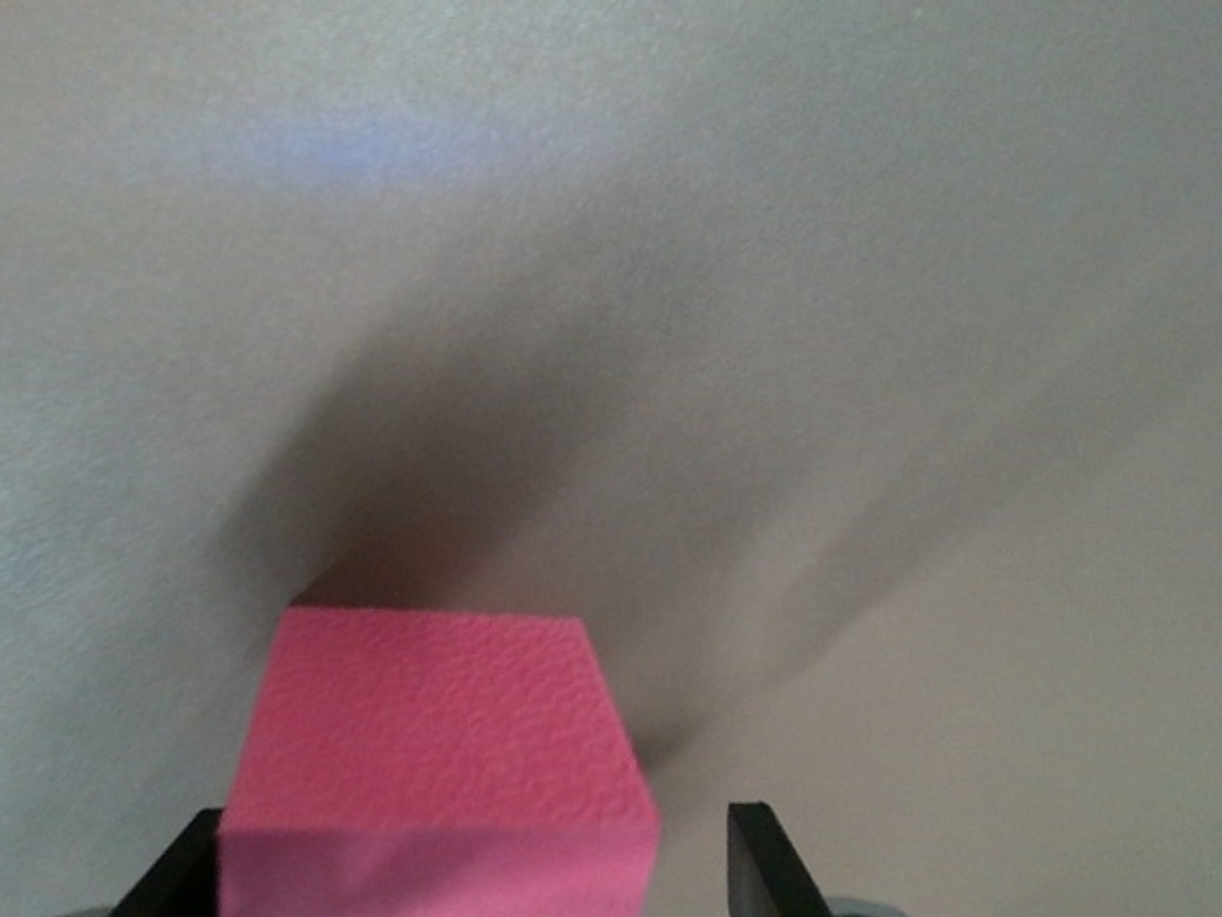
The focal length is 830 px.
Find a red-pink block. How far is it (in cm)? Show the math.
Position in the image: (441, 821)
Endpoints: (223, 816), (654, 816)
Span in pixels = 654 - 223 = 431 px
Physical span ≈ 5.7 cm
Depth = focal length * physical span / span in pixels = 830 * 5.7 / 431 = 11.0 cm
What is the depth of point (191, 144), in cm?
12.3
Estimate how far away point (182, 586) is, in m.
0.15
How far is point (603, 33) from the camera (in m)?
0.13
